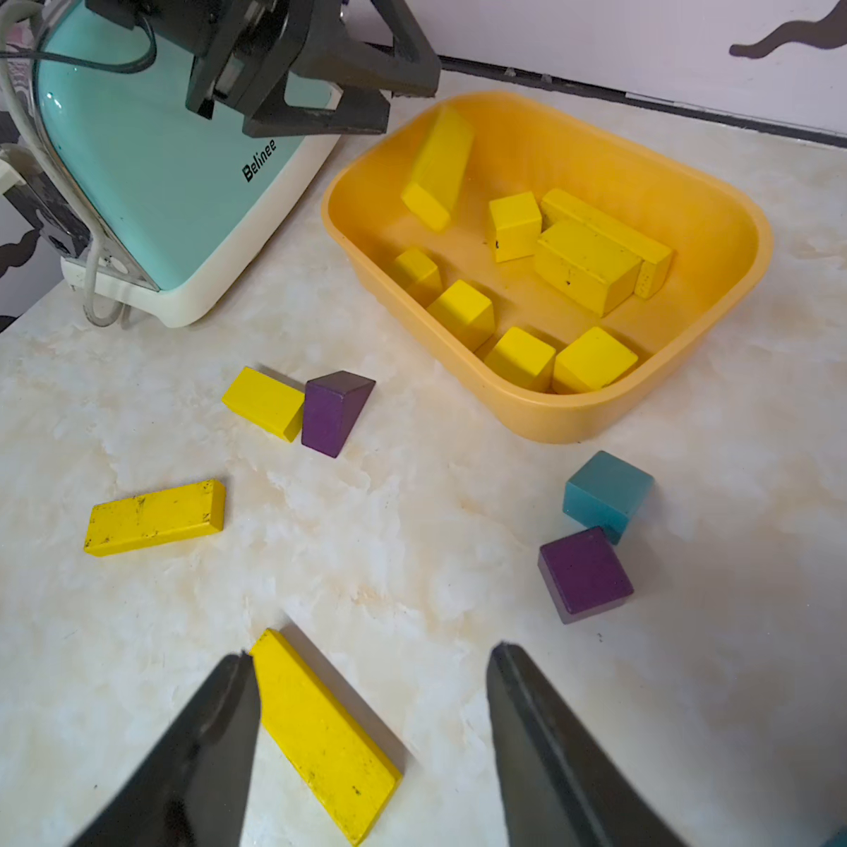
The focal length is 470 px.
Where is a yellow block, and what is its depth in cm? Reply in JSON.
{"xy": [323, 732], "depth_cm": 21.9}
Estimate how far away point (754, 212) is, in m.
0.235
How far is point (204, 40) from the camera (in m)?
0.198
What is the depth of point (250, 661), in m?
0.092
